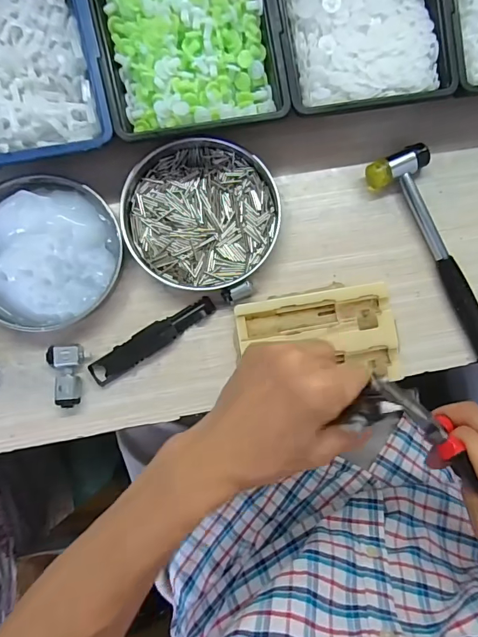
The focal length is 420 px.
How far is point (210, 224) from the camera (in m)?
0.366
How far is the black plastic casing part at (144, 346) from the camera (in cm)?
37.0
